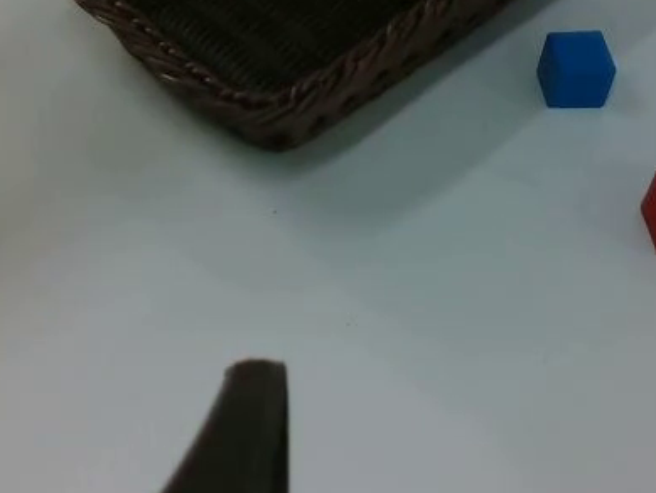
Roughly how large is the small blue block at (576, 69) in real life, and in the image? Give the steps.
Real size ≈ 3.9 cm
Opposite edges: (538, 69), (614, 69)
Apparent size = 614 − 538 = 76 px
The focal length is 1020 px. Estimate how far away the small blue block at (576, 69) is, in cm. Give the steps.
Depth = focal length × real size ÷ apparent size = 1020 × 3.9 ÷ 76 = 52.3 cm
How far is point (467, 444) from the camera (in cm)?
41.6
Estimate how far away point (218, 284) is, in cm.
46.9
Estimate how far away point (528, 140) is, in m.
0.527
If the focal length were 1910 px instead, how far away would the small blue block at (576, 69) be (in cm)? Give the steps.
Depth = focal length × real size ÷ apparent size = 1910 × 3.9 ÷ 76 = 98.0 cm
